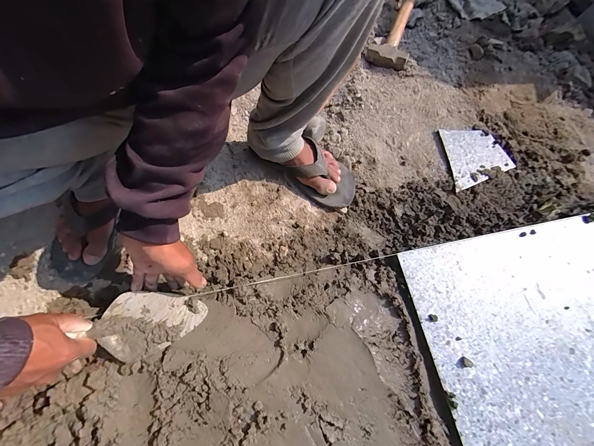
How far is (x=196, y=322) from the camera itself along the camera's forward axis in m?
0.402

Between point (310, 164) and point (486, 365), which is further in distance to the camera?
point (310, 164)

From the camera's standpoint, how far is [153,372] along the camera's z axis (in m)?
0.374

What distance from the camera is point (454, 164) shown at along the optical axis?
584mm

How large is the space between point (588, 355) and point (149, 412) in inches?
24.86

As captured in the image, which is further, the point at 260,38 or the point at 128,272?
the point at 128,272

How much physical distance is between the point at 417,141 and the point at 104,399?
2.345ft

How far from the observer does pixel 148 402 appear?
368 mm

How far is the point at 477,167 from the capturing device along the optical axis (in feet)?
1.900

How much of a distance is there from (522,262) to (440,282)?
0.489 ft

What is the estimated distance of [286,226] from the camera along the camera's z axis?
0.508 meters

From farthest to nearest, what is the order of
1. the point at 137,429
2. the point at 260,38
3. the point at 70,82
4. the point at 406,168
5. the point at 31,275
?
the point at 406,168 > the point at 31,275 > the point at 137,429 > the point at 260,38 > the point at 70,82

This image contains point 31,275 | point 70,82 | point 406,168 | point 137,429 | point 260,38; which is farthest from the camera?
point 406,168

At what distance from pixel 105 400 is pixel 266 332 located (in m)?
0.225

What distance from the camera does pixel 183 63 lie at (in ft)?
0.792

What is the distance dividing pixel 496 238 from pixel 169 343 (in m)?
0.550

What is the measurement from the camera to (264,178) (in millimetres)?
558

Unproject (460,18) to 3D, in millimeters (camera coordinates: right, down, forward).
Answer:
(480, -599, 801)

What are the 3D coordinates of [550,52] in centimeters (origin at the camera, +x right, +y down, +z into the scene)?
(72.2, -48.4, 77.9)

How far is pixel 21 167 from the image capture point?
1.058 ft

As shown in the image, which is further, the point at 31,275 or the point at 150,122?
the point at 31,275

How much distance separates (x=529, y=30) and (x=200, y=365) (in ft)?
3.931

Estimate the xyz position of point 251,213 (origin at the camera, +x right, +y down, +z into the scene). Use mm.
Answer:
(-88, -17, 523)
